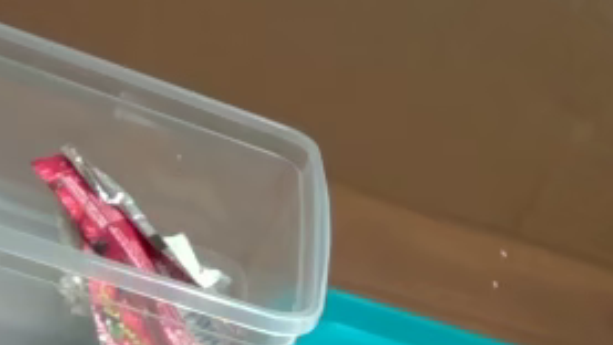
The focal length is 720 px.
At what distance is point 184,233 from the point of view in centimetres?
40.9

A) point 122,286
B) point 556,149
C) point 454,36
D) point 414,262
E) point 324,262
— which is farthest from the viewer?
point 556,149

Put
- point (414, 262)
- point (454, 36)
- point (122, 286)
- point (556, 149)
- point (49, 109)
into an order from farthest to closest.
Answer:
point (556, 149), point (454, 36), point (414, 262), point (49, 109), point (122, 286)

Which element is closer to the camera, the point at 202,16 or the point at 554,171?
the point at 202,16

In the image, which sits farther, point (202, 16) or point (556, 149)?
point (556, 149)

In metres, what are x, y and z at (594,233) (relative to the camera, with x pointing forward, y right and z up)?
(0.678, 0.266, -0.058)

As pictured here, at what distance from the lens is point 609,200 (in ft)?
2.18

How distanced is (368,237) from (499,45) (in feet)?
0.61

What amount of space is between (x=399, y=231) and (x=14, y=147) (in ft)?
1.04

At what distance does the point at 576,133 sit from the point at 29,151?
0.45 meters

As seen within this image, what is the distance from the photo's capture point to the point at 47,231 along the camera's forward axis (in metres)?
0.40

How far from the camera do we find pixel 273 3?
575 mm

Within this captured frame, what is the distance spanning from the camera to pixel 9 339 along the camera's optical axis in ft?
0.79

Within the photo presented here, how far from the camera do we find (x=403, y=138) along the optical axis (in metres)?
0.63

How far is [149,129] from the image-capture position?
0.39m

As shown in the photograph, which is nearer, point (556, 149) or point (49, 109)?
point (49, 109)

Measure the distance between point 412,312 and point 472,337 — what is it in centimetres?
5.2

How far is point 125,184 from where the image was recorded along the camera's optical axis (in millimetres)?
402

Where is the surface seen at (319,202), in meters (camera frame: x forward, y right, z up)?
(0.329, 0.006, -0.014)

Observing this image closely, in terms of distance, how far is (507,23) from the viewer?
59.1cm

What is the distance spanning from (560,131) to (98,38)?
0.39 metres

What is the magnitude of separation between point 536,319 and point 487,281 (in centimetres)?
4.8

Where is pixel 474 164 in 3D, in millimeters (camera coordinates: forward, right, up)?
(642, 146, 5)
